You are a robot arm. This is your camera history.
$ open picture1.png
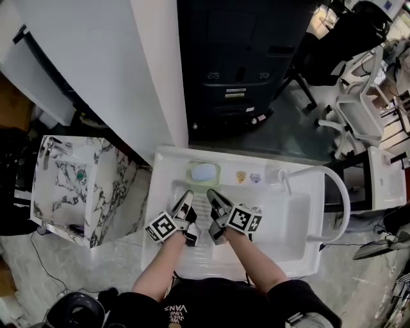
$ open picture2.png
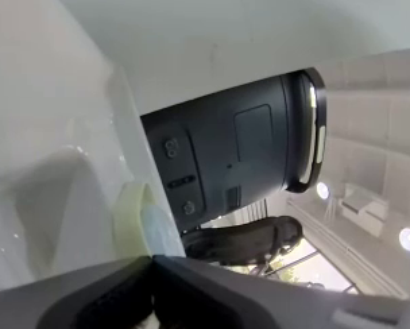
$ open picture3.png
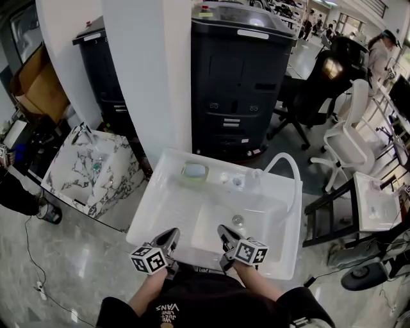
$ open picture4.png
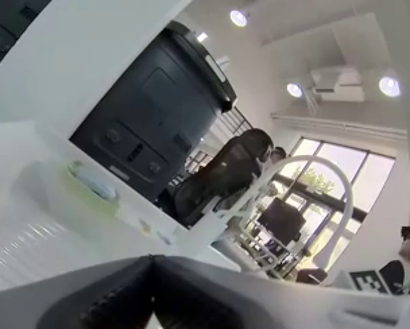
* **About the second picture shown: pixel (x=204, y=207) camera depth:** 69 centimetres.
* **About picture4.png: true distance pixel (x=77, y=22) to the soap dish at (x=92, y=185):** 34 centimetres.
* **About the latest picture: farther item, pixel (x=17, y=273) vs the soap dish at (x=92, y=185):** The soap dish at (x=92, y=185).
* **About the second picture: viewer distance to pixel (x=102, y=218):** 12 centimetres.
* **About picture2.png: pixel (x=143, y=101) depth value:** 21 centimetres.
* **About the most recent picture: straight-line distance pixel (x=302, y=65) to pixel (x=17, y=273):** 690 centimetres.
